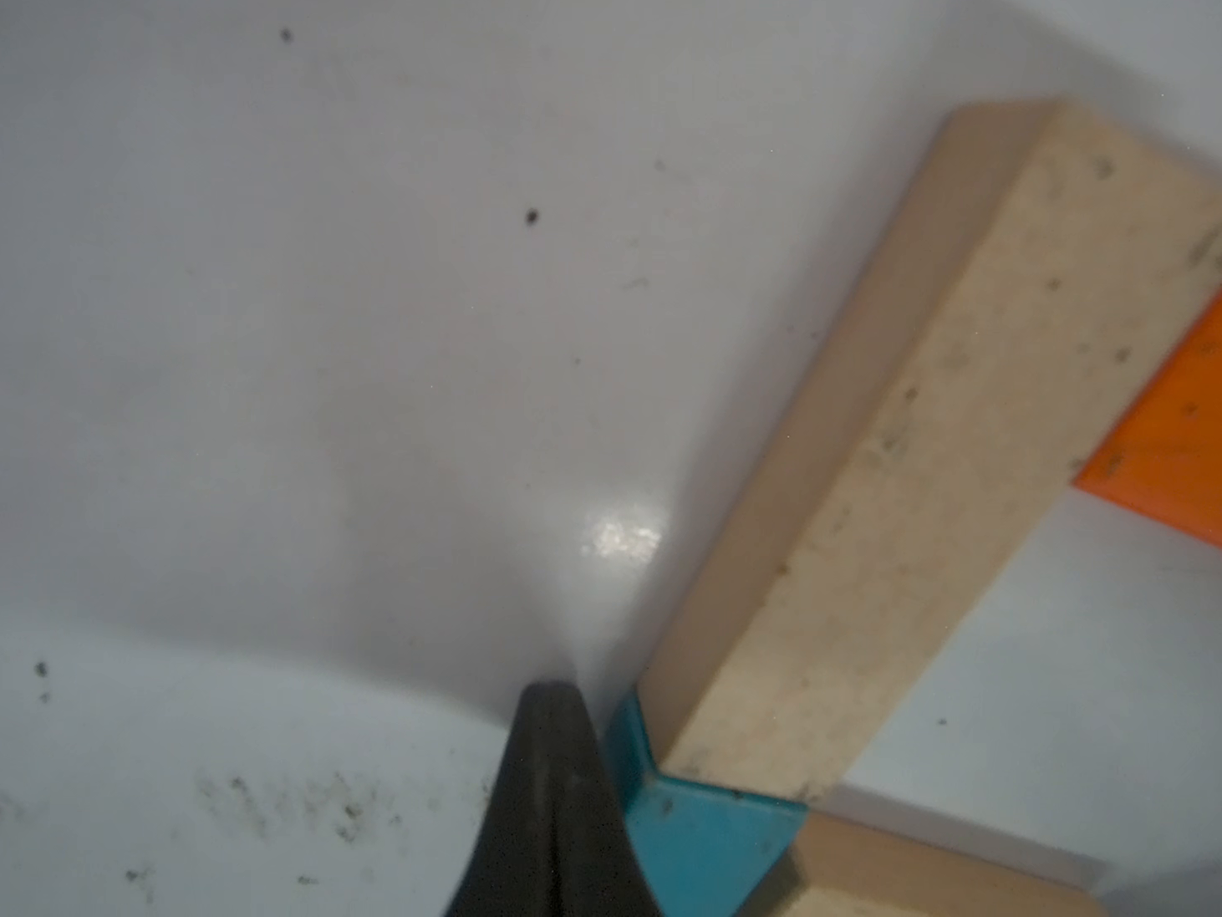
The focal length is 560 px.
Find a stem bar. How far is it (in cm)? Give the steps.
Location: (930, 454)
Edges: (807, 373), (1023, 539)
Size in pixels = sqrt((1023 - 807)**2 + (539 - 373)**2) = 272 px
Real size ~ 3.2 cm
Depth = focal length * real size / size in pixels = 560 * 3.2 / 272 = 6.6 cm
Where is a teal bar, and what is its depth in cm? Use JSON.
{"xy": [695, 824], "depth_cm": 8.5}
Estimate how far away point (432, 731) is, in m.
0.095
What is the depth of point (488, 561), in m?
0.082
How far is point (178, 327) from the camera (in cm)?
6.6
